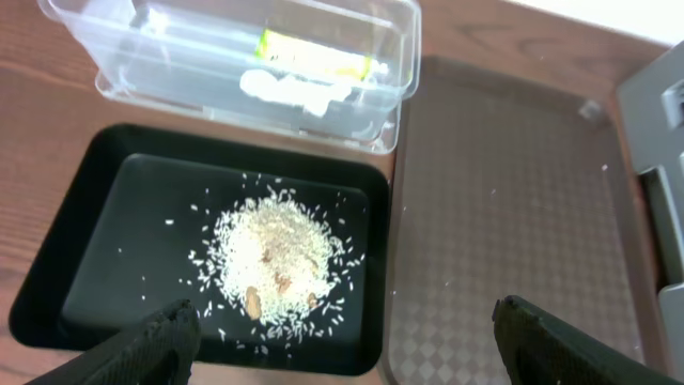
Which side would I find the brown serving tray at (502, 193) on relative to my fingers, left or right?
Right

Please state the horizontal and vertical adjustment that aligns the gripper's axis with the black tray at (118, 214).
Left: 20.7 centimeters, down: 8.3 centimeters

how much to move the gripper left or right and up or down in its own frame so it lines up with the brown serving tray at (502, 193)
Right: 18.4 centimeters, down: 10.5 centimeters

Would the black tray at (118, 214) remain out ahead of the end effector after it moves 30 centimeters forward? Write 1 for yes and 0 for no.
0

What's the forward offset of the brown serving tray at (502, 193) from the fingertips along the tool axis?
Approximately 29.2 centimeters

